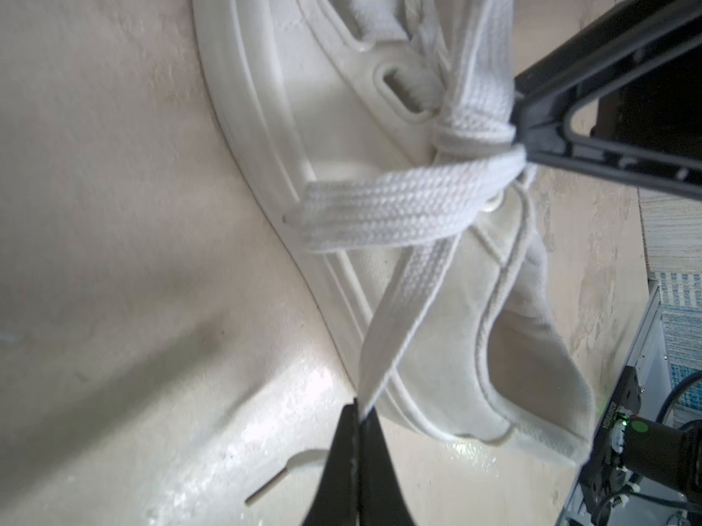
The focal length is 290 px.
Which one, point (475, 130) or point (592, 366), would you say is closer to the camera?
point (475, 130)

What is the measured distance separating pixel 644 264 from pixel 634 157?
565 millimetres

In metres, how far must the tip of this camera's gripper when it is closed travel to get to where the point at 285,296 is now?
0.063

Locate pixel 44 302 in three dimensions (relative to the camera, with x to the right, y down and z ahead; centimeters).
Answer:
(-9.5, 1.1, 9.5)

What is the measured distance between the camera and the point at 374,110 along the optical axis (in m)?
0.090

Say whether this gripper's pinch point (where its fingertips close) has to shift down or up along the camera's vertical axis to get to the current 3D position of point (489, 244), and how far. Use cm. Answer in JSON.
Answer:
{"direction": "up", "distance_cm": 5.3}

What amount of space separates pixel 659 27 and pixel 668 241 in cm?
63.7

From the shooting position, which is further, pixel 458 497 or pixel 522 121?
pixel 458 497

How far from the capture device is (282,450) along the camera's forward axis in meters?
0.139

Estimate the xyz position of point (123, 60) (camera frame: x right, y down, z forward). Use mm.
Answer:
(-79, -66, 103)

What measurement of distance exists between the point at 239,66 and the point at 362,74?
4.0 cm

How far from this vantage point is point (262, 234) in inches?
5.14

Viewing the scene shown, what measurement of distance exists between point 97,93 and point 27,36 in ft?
0.066

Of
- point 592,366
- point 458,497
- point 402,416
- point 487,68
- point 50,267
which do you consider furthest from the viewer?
point 592,366

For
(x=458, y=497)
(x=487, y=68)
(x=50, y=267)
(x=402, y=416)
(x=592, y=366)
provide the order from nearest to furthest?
(x=487, y=68) → (x=50, y=267) → (x=402, y=416) → (x=458, y=497) → (x=592, y=366)

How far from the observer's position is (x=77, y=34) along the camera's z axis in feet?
0.315

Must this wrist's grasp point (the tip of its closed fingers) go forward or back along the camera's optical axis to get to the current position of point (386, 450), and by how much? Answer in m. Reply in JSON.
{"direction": "back", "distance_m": 0.022}

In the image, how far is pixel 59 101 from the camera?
0.310 feet

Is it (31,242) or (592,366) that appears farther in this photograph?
(592,366)

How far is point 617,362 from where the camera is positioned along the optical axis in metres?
0.403

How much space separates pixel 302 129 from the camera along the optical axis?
97mm

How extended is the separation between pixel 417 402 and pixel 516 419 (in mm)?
35

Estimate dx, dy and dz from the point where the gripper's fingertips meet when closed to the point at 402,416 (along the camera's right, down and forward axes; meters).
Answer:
(0.019, 0.012, 0.029)

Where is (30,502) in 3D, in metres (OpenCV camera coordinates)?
(-0.098, 0.069, 0.095)

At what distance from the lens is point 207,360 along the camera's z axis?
0.121 meters

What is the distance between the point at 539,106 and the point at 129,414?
162mm

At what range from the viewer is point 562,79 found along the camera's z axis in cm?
7.7
